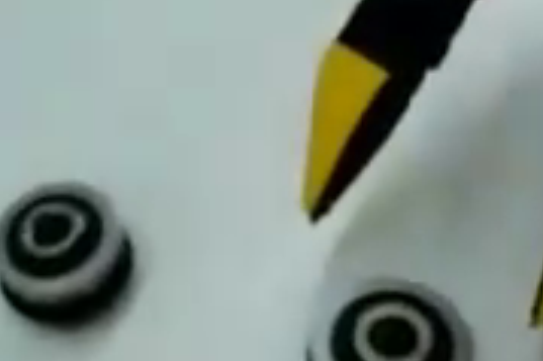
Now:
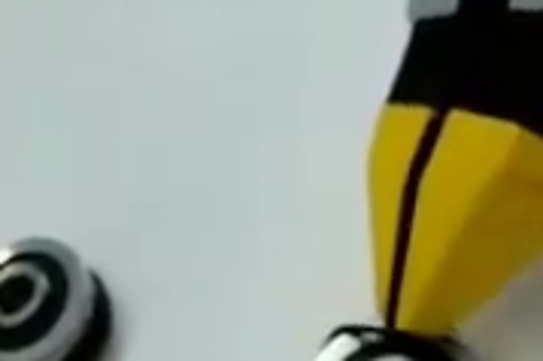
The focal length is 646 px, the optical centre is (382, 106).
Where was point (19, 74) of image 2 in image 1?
[34, 35]
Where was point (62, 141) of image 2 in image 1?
[79, 100]
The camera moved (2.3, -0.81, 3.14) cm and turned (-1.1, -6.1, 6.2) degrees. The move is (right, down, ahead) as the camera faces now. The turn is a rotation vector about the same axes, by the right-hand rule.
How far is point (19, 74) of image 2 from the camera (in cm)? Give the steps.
Same point in image 1: (34, 35)
Lens distortion: too large to triangulate
Estimated depth ≈ 24.3 cm
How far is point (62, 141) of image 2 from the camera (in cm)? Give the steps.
Same point in image 1: (79, 100)
Lens distortion: too large to triangulate
Estimated depth ≈ 21.3 cm
